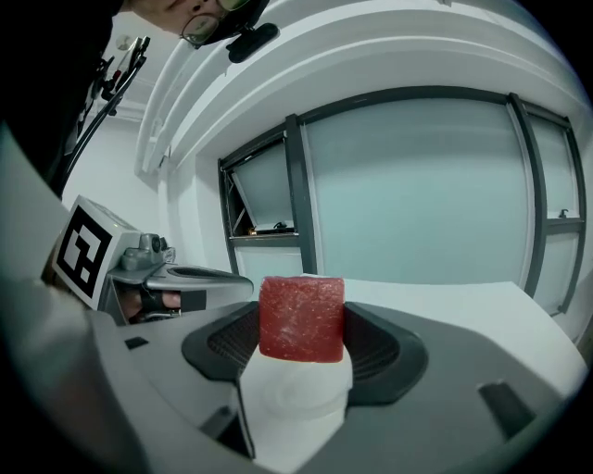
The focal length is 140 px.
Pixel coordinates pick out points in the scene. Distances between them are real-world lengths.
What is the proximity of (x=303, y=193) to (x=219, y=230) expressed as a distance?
38.77 inches

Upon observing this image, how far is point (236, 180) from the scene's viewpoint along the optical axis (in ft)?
4.46

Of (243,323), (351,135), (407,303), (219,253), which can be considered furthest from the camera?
(219,253)

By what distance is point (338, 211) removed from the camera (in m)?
0.86

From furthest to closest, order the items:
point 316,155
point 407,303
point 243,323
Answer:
point 316,155 → point 407,303 → point 243,323

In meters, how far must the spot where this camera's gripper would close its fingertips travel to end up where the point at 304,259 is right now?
0.84

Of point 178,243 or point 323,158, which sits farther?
point 178,243

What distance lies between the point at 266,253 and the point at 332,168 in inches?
34.08

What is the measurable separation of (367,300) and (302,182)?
73.3cm

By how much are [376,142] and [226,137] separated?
3.588ft

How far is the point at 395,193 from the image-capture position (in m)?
0.68

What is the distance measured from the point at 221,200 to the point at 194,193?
0.941ft

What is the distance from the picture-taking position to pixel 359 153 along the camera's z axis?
0.73m

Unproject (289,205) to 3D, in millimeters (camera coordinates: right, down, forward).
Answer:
(-78, -276, 1228)

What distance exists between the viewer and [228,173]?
1.31m

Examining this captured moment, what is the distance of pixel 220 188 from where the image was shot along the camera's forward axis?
1.31 metres

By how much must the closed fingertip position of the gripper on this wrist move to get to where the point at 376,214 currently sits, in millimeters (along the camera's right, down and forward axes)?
(460, -179, 639)

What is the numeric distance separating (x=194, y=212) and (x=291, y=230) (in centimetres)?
97.5

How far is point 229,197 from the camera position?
1.35 metres

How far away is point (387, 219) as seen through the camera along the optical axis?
71.8 centimetres

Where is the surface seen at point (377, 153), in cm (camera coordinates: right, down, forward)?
(45.8, -48.0, 68.0)

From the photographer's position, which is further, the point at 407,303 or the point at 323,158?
the point at 323,158

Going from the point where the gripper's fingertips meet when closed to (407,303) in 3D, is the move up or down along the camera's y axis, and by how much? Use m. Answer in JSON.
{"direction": "down", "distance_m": 0.139}

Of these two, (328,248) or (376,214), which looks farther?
(328,248)

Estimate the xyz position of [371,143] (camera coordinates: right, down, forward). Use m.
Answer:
(0.429, -0.544, 0.686)

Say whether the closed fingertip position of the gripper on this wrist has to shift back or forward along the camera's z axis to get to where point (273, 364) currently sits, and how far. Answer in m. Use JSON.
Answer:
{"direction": "forward", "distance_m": 0.111}

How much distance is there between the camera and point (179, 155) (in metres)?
1.21
